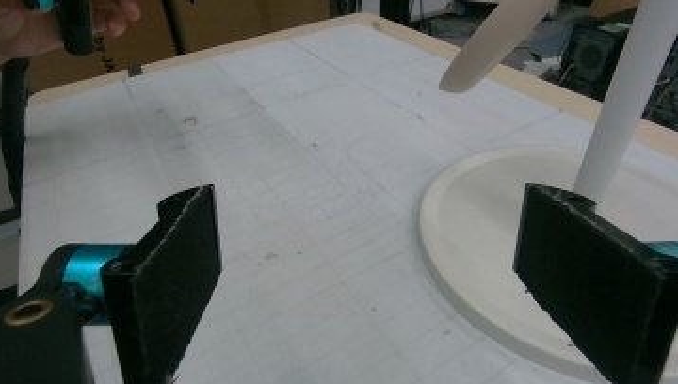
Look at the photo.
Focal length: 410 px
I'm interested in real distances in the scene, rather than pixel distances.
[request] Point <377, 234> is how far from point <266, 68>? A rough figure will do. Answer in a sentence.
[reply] A straight line from point <266, 68> to point <377, 234> would be 0.36 metres long.
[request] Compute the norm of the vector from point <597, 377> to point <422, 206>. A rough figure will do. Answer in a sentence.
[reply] In the real scene, point <597, 377> and point <422, 206> are separated by 0.15 metres, point to point.
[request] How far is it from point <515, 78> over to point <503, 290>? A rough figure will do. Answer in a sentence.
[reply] A straight line from point <515, 78> to point <503, 290> would be 0.37 metres long.
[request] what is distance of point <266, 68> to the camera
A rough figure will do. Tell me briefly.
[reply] The range from the camera to point <266, 68> is 0.57 metres.
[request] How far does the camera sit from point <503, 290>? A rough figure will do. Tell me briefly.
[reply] Judging by eye, point <503, 290> is 0.25 metres from the camera.
